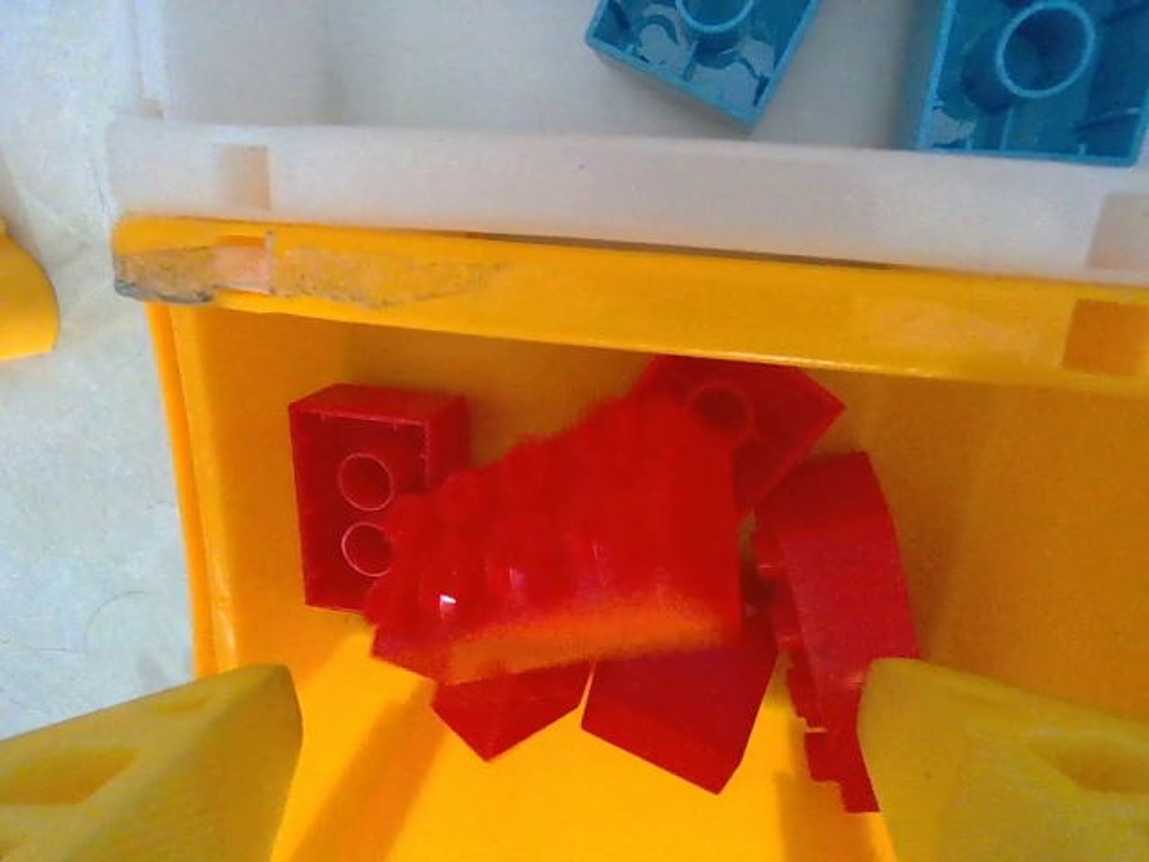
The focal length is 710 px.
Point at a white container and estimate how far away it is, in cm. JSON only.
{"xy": [437, 115], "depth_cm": 14.7}
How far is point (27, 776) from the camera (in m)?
0.067
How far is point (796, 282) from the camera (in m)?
0.069
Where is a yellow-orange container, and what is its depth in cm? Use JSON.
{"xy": [525, 333], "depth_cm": 7.5}
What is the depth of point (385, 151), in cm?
7.4
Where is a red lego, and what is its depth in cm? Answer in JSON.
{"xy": [823, 539], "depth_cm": 12.3}
